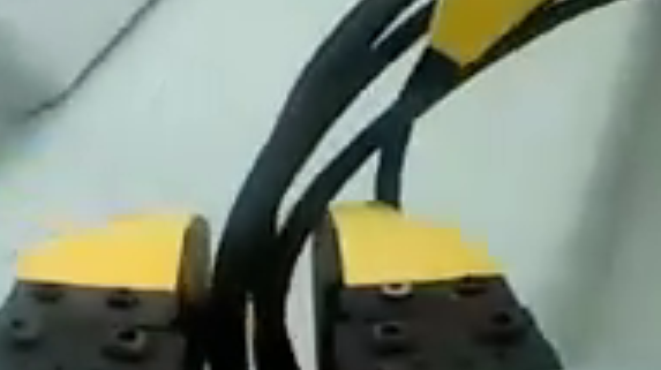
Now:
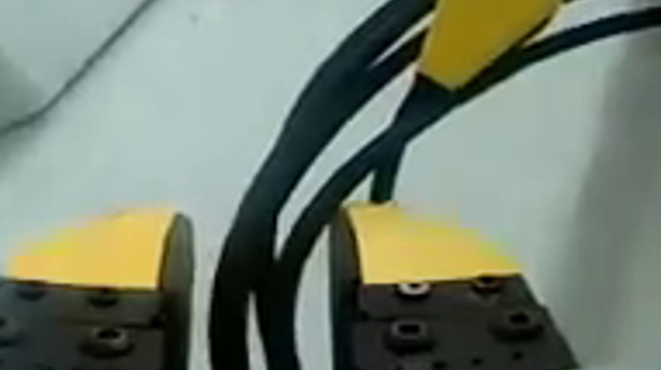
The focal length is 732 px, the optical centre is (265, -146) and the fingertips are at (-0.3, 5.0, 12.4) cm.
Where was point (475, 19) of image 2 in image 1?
out of view
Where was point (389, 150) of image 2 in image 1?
[394, 129]
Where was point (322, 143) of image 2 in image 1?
[324, 126]
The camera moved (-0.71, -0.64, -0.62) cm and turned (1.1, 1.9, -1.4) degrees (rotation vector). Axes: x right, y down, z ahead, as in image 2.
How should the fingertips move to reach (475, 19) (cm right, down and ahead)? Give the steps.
Match in image 1: out of view, so can't triangulate
Depth by eye: about 13.2 cm
Right of the camera: about 4.0 cm
Down from the camera: about 3.1 cm
From the fingertips = (right, down, depth) - fingertips = (4.0, 3.1, 13.2) - (-0.3, 5.0, 12.4) = (4.3, -1.9, 0.8) cm
Between the fingers? no
